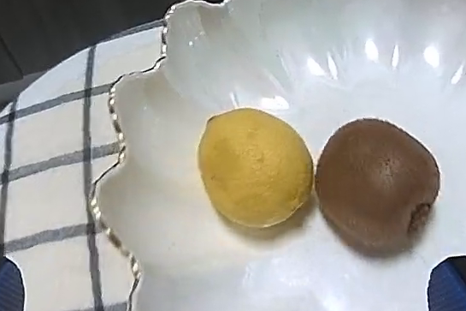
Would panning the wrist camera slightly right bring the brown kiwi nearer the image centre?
yes

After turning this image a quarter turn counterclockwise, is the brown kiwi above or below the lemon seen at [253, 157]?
above

